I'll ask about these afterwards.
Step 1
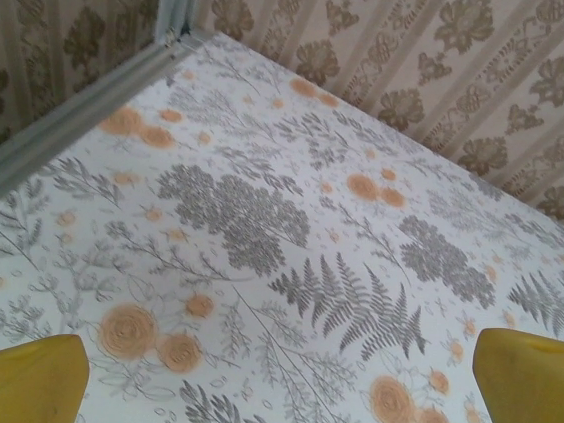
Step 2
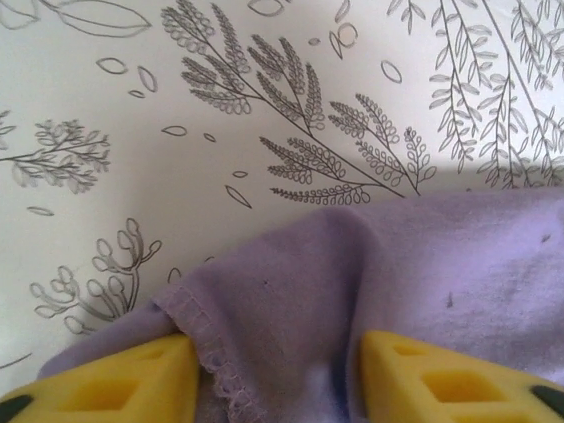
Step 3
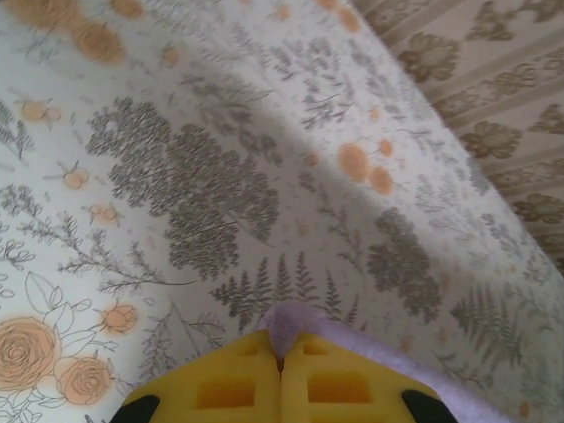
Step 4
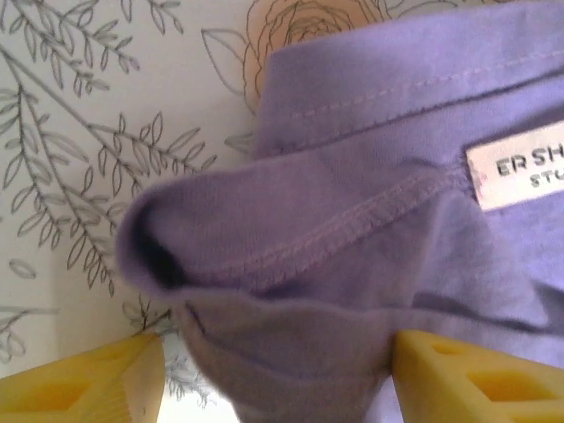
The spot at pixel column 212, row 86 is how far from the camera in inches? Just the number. 3.5
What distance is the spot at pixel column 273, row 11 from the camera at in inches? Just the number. 3.5
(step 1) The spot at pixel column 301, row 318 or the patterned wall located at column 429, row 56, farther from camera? patterned wall located at column 429, row 56
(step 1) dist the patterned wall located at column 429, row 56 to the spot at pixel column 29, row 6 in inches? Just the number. 17.9
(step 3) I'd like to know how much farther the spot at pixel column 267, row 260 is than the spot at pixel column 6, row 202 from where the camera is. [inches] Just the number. 3.7
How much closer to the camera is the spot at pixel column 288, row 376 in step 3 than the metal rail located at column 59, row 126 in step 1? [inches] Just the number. 12.0
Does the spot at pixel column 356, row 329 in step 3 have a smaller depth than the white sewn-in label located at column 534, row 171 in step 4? no
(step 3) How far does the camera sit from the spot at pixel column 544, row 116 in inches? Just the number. 17.5
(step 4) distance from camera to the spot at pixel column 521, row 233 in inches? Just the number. 4.0
